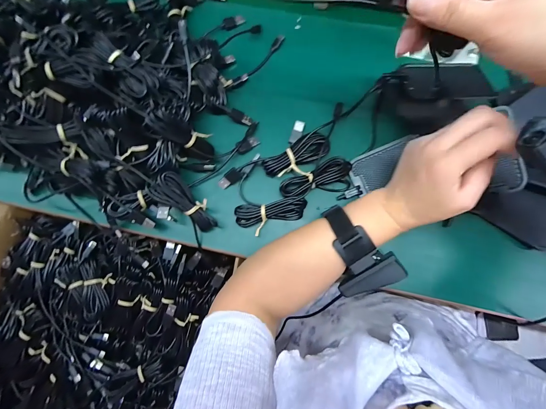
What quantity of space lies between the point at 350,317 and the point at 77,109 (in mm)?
455

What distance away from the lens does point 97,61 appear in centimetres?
29.6

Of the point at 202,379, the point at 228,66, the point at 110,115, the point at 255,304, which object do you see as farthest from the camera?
the point at 228,66

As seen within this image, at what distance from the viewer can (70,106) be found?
1.073 feet

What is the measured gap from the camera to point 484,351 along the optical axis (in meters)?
0.272

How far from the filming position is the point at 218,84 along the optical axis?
340 mm

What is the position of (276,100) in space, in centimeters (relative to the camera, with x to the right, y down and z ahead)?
(0.5, -15.5, 40.2)

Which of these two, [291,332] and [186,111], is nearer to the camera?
[186,111]

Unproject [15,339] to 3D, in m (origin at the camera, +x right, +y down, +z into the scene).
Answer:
(-0.400, 0.210, 0.420)

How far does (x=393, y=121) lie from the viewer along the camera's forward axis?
35.4 cm

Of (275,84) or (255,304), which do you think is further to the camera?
(275,84)

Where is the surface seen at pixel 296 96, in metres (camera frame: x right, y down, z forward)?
(0.037, -0.166, 0.416)

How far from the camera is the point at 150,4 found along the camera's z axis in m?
0.373

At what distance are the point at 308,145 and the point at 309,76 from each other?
143 mm

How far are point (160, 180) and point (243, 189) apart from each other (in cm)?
10.0

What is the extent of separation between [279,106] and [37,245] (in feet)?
1.397

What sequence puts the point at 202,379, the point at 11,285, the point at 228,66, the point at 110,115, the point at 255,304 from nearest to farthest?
the point at 202,379, the point at 255,304, the point at 110,115, the point at 228,66, the point at 11,285

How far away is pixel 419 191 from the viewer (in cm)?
23.6

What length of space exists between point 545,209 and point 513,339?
59.2 centimetres

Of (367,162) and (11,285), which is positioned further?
(11,285)

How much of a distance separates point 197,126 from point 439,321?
44.5 cm

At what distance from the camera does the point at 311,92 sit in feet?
1.387

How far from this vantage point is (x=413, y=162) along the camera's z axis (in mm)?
246
